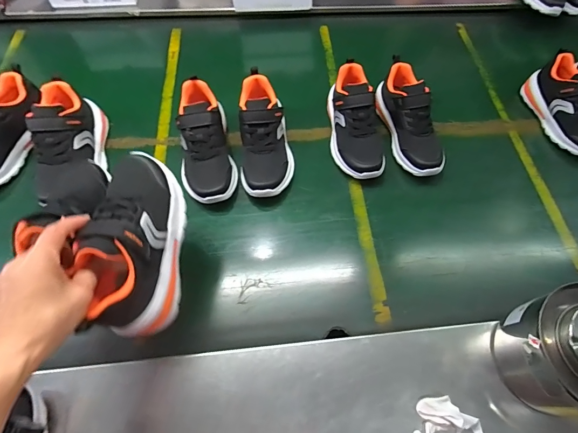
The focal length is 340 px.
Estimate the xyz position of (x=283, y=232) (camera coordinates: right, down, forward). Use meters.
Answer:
(-0.006, 0.027, 0.580)

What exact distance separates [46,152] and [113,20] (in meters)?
0.506

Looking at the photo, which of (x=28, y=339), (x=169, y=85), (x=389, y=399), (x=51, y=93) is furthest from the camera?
(x=169, y=85)

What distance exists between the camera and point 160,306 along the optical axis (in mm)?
418

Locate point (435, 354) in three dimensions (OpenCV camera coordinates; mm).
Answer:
(198, 184, 440)

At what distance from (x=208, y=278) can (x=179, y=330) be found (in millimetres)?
87

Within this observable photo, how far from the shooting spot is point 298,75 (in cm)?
98.3

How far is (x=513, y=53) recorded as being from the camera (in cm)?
95.8

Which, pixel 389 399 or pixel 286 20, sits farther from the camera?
pixel 286 20

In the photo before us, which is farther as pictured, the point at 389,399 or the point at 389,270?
the point at 389,270

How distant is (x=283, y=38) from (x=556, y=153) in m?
0.717

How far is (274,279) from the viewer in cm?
53.9

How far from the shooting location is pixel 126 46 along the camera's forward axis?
958mm

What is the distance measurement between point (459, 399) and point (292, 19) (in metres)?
0.907

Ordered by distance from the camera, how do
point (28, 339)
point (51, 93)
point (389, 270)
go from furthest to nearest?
point (51, 93) → point (389, 270) → point (28, 339)

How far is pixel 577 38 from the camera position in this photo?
2.753 ft

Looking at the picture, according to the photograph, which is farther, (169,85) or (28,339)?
(169,85)

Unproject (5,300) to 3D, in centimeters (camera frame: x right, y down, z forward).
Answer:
(-24.3, 7.3, 32.7)

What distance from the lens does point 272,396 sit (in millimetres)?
436

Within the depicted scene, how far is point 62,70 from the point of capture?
954mm

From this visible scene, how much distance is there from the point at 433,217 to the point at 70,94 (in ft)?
2.161

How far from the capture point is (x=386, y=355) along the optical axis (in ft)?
1.455

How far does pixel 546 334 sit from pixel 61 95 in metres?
0.804
